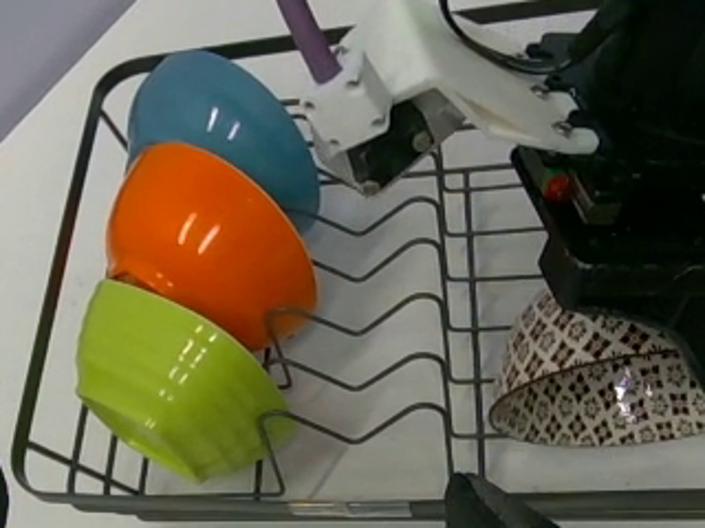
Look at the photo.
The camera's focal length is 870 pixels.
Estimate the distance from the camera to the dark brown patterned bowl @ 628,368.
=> 14.0 inches
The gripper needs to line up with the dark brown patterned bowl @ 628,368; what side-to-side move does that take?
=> right 6.2 inches
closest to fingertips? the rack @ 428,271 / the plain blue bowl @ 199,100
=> the plain blue bowl
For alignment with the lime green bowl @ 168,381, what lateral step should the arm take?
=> left 1.3 inches
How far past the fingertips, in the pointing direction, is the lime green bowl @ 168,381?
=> 6.0 inches
